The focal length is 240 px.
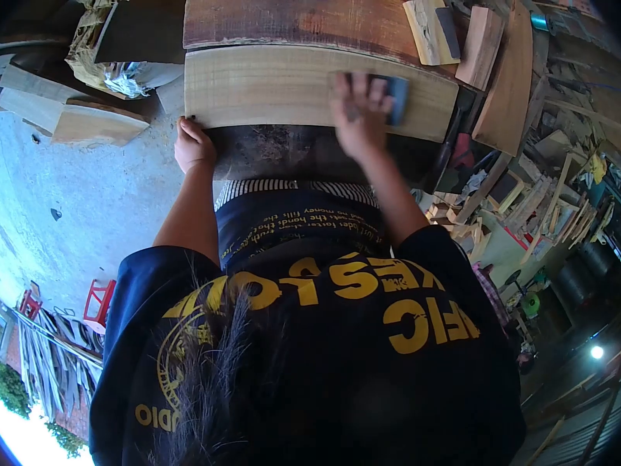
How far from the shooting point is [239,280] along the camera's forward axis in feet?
0.540

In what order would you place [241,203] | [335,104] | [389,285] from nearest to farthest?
[389,285] → [335,104] → [241,203]

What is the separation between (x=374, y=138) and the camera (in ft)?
1.221

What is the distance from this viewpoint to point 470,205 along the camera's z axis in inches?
23.45

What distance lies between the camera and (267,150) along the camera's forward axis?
1.414ft

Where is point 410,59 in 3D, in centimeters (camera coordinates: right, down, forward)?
(18.1, -31.3, 31.7)

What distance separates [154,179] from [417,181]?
138.3 centimetres

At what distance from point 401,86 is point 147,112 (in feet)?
3.812

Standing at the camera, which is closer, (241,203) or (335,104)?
(335,104)

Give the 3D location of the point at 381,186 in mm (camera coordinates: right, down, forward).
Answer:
(111, -72, 357)

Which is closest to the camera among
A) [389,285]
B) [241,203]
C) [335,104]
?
[389,285]

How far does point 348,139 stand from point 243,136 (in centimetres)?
19.2

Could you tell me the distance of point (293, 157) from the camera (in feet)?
1.470

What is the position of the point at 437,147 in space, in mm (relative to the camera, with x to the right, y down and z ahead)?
(292, -195, 465)

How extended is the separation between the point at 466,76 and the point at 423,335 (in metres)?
0.472

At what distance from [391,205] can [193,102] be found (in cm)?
37.3

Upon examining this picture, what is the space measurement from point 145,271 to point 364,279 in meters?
0.206

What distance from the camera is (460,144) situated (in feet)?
1.437

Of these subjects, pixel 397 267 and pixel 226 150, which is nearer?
pixel 397 267

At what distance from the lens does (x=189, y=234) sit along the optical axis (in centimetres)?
25.4

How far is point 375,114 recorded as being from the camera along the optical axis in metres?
0.374

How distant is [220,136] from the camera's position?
395mm
